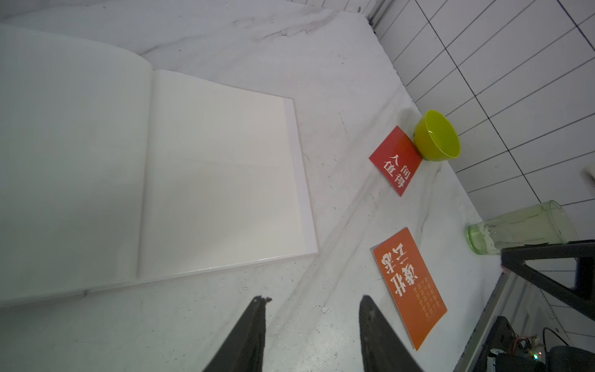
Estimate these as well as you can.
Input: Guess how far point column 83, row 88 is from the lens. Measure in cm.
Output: 20.5 centimetres
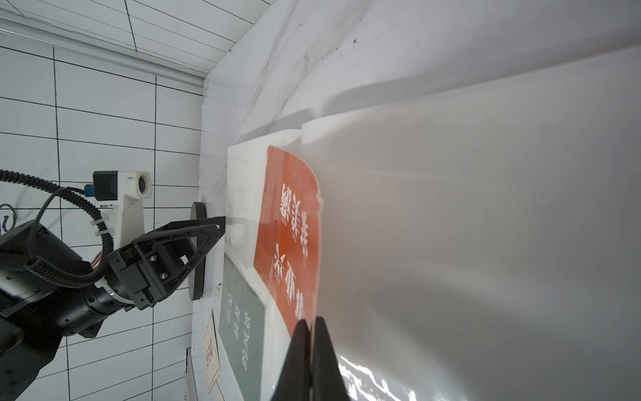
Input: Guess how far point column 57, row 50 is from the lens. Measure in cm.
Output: 43.0 centimetres
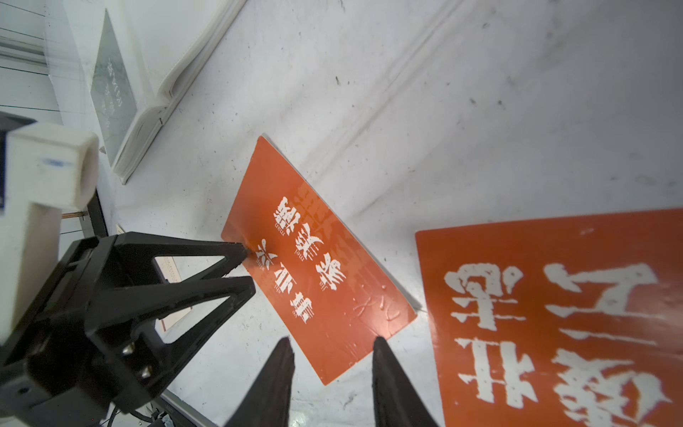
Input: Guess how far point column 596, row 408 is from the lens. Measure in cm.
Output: 8.7 centimetres
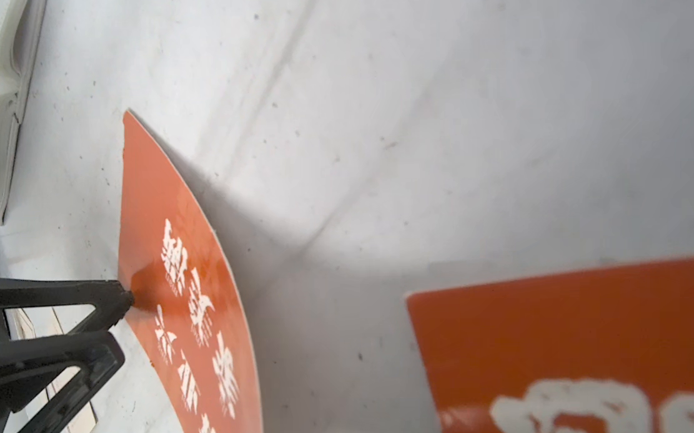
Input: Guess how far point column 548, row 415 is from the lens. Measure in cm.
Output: 7.4 centimetres
